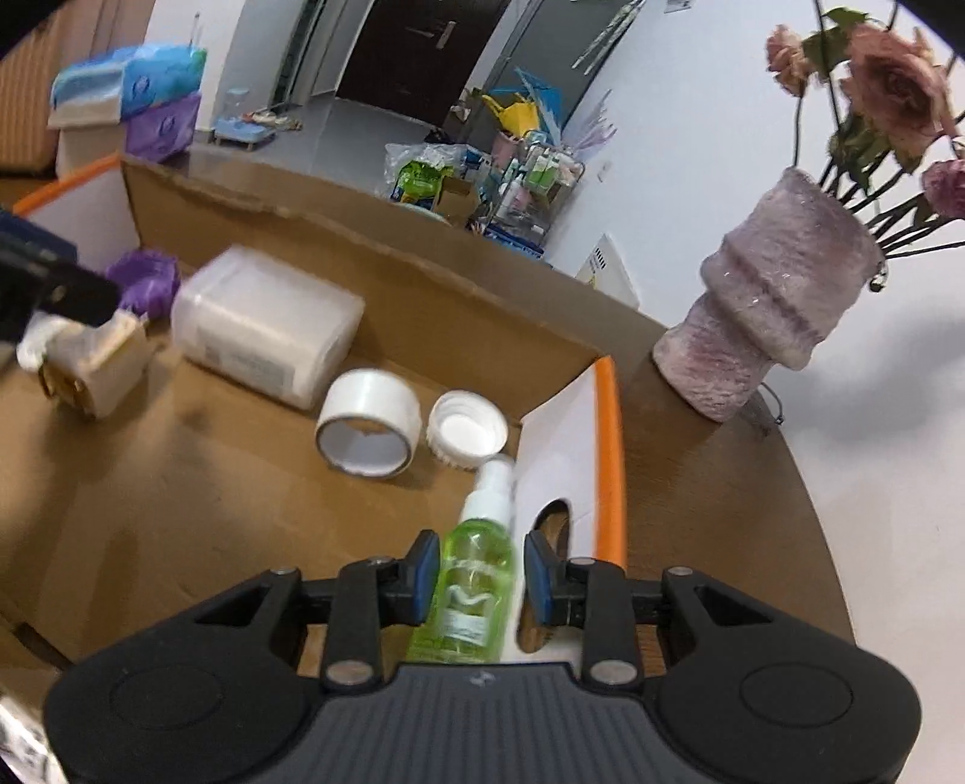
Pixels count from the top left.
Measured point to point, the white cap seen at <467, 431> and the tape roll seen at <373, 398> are 6 centimetres apart.
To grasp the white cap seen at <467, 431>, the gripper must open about 4 centimetres.
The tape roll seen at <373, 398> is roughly 4 centimetres across.
